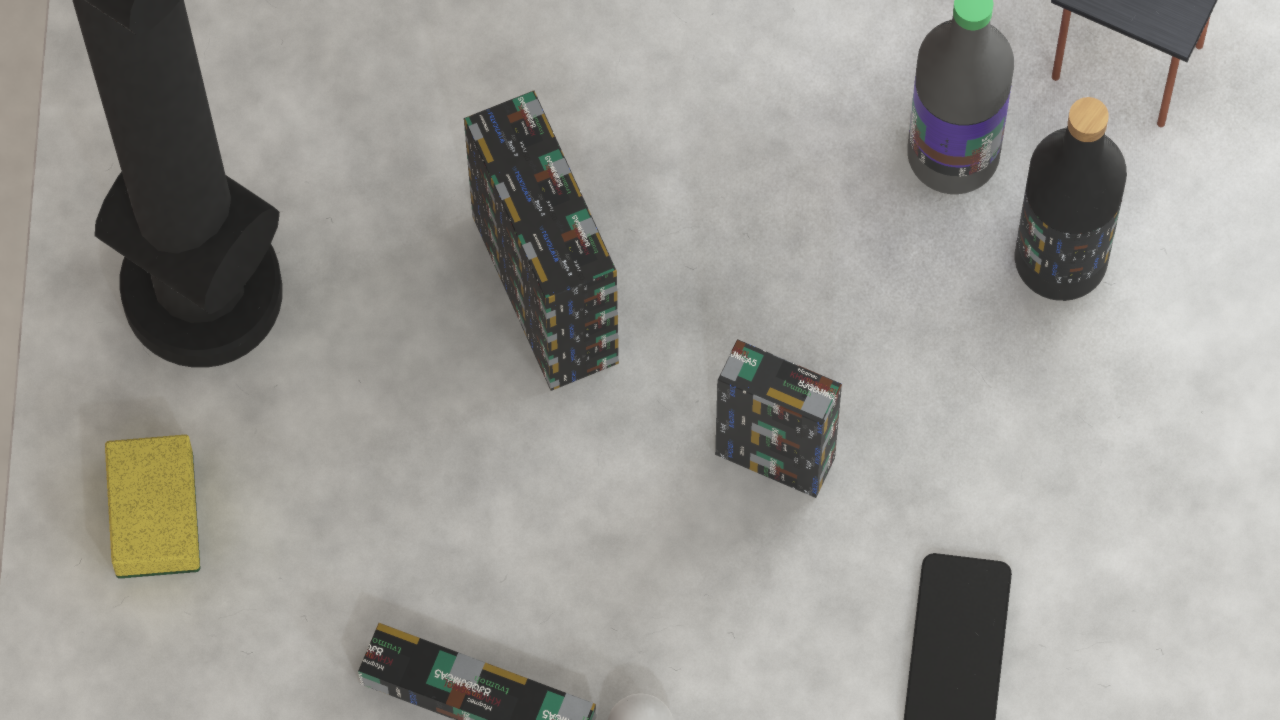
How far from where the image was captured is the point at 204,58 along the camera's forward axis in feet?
14.761

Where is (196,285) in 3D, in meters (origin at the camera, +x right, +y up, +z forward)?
(-0.343, 0.058, 4.240)

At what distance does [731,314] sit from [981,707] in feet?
1.261

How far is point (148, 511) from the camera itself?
4.326 m

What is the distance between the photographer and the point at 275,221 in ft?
14.074

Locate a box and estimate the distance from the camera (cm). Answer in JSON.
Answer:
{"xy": [460, 683], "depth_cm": 427.8}

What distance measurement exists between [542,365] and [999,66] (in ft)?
1.451

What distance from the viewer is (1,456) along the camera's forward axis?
5386mm

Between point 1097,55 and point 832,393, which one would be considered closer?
point 832,393

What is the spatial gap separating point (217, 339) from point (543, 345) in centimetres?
26.6

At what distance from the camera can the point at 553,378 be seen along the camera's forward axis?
4.374 meters

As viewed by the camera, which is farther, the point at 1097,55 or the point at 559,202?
the point at 1097,55

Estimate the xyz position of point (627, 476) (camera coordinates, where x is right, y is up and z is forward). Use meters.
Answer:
(-0.010, -0.093, 4.376)

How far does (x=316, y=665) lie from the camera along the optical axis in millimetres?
4324

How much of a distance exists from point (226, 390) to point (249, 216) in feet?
0.704

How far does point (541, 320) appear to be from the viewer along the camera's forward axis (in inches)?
168.37

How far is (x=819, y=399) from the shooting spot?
4.207m
